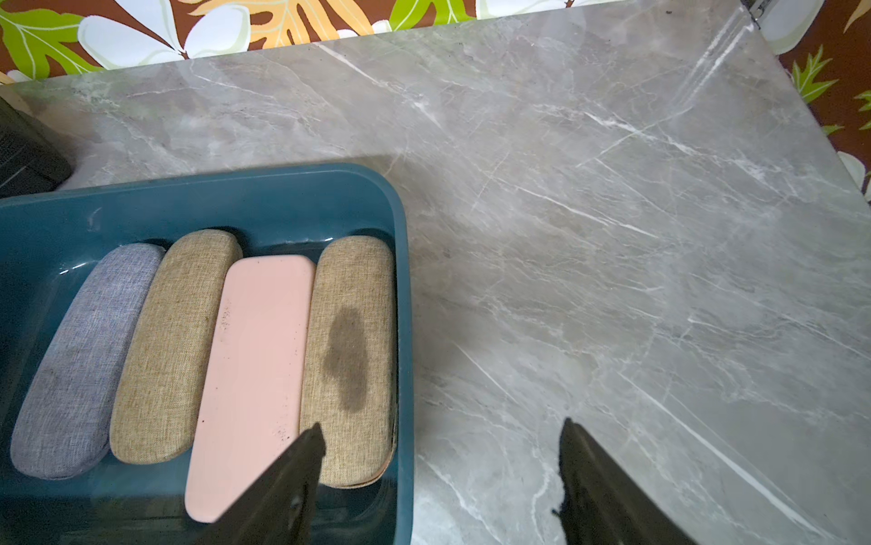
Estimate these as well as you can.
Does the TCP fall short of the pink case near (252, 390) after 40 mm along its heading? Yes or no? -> yes
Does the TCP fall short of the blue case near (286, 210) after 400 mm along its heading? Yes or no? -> no
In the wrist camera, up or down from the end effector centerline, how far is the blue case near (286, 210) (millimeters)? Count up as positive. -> 18
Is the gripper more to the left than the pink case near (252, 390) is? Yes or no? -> no
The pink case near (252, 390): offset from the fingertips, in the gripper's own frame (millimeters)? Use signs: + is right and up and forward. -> [-124, -71, 88]
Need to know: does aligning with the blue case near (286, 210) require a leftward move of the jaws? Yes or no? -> yes
